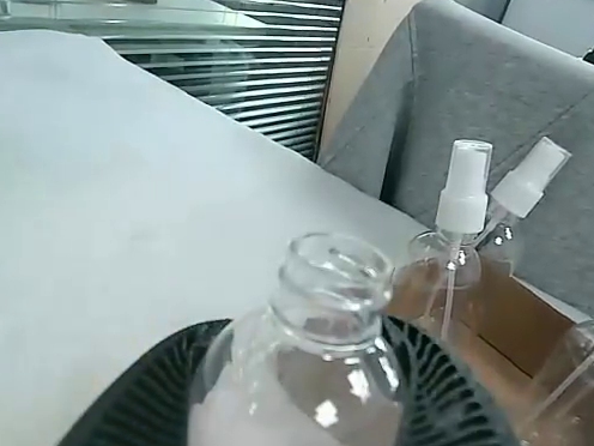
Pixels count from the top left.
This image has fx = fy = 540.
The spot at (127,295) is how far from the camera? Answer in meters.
0.321 m.

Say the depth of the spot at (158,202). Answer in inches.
16.4 in.

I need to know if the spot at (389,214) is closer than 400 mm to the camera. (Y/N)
N.

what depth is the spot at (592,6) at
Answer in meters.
1.925 m.

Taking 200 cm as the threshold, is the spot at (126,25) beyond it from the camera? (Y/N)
N.

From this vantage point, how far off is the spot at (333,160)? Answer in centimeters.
55.2 cm.

